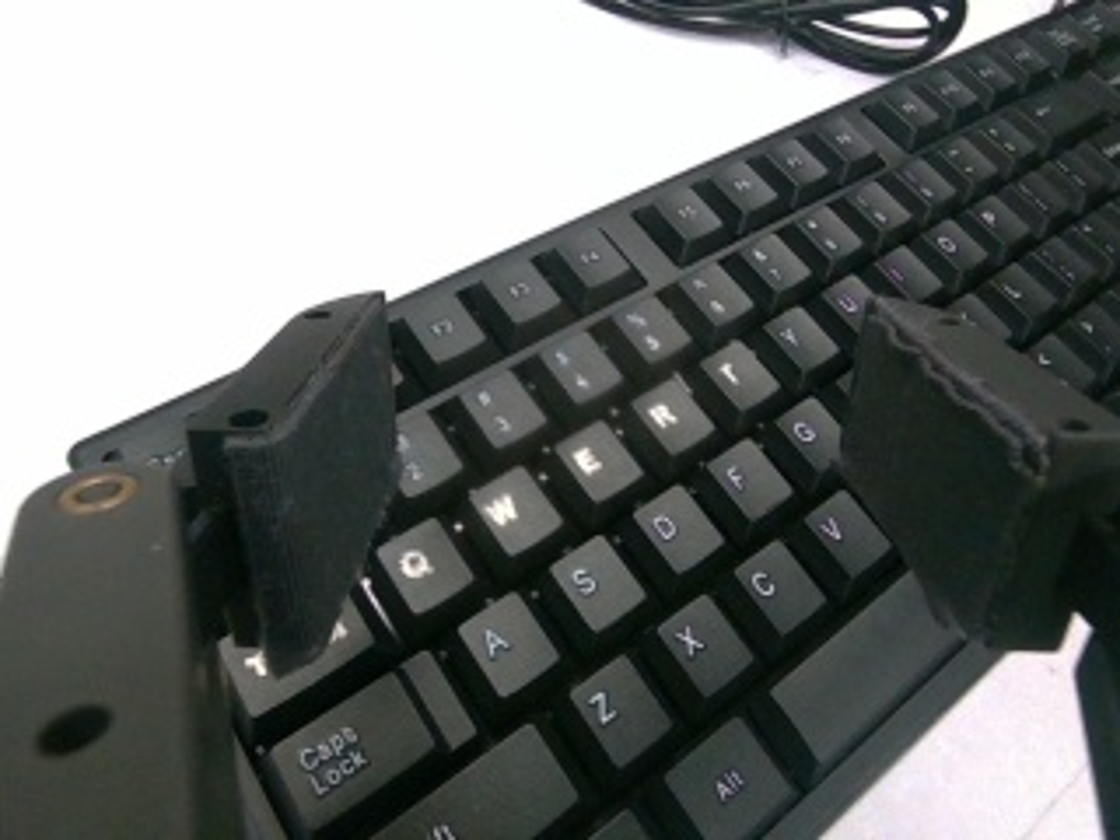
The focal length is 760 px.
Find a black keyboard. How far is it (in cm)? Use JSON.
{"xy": [638, 656], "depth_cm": 13.3}
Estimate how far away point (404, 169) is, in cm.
20.3
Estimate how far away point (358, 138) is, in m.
0.21
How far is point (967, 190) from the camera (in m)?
0.20
